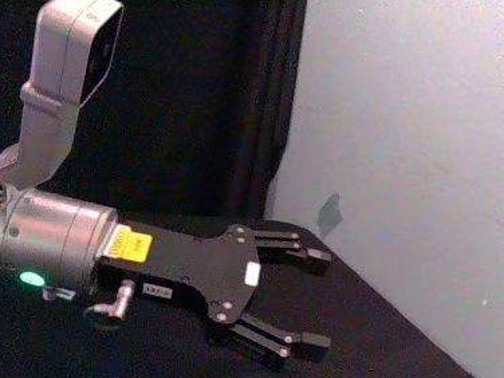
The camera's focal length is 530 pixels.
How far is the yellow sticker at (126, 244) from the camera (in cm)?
32.9
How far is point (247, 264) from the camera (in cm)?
35.0
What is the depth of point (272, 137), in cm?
95.3
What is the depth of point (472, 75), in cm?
56.2
